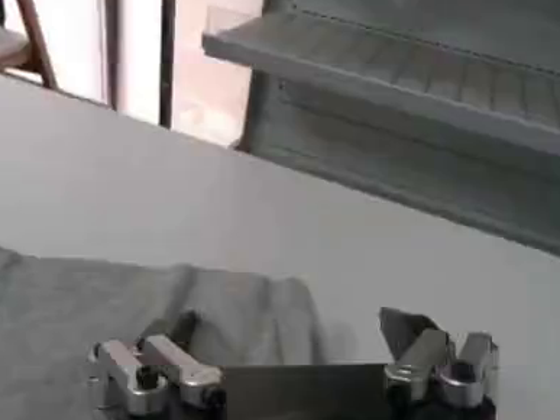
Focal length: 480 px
distance from the point at (311, 148) to the grey cloth seen at (28, 341):
1147 mm
viewer distance to the point at (523, 412):
207 mm
the grey cloth seen at (28, 341) distance from lens:
200 mm
